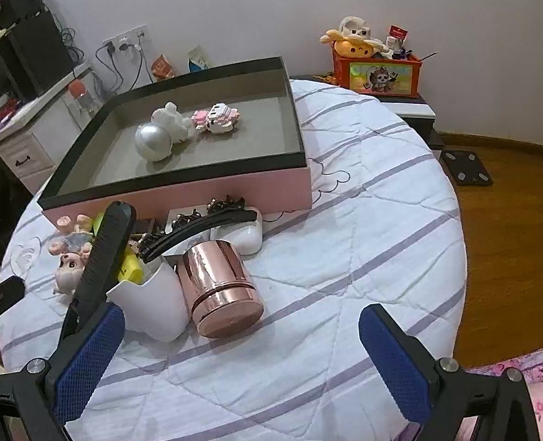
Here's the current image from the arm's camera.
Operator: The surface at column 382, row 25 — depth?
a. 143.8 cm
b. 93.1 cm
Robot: b
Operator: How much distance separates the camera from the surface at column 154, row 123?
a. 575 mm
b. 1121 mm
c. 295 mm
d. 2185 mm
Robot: c
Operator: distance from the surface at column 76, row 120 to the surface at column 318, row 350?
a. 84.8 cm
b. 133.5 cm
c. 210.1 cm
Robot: b
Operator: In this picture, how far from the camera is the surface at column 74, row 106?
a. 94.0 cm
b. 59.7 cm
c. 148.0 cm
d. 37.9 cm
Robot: a
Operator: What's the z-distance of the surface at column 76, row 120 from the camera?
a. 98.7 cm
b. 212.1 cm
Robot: a
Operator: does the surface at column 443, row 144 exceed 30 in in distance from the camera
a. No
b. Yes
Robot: b
